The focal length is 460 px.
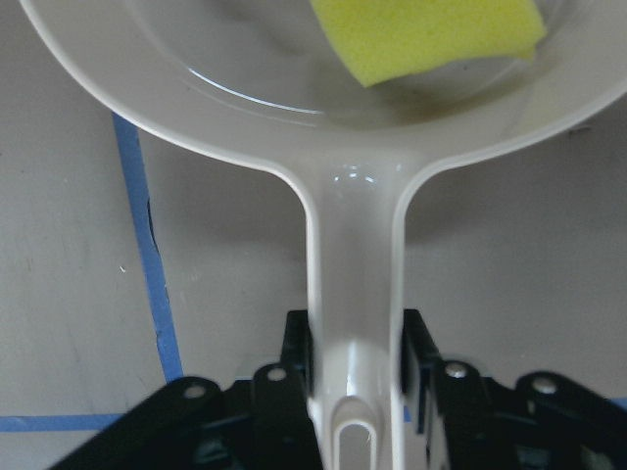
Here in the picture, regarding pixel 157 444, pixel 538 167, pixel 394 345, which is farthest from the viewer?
pixel 538 167

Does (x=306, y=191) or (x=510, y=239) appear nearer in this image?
(x=306, y=191)

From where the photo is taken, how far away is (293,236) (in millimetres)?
212

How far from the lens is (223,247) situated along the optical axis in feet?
0.706

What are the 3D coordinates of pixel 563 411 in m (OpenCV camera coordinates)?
(0.051, 0.038, 0.097)

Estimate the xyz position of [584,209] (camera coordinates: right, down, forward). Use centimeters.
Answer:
(11.7, -1.1, 20.4)

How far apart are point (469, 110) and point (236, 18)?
3.85 inches

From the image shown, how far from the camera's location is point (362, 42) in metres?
0.157

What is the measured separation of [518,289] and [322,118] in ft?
0.397

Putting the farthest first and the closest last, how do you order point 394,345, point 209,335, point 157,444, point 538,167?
point 209,335 → point 538,167 → point 394,345 → point 157,444

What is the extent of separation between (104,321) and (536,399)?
0.202 meters

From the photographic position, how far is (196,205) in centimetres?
21.0

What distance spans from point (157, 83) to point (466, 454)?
153mm

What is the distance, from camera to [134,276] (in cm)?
22.1

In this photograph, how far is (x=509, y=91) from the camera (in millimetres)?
166

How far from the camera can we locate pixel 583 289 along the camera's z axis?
0.214m

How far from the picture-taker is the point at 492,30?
0.497 ft

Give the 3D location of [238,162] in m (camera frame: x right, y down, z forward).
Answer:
(-0.027, -0.023, 0.147)

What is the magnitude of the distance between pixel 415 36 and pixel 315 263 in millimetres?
83

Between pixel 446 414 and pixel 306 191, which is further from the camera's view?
pixel 306 191

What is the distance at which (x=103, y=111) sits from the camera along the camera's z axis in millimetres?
200

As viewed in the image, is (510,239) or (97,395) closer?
(510,239)

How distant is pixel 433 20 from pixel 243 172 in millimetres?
100
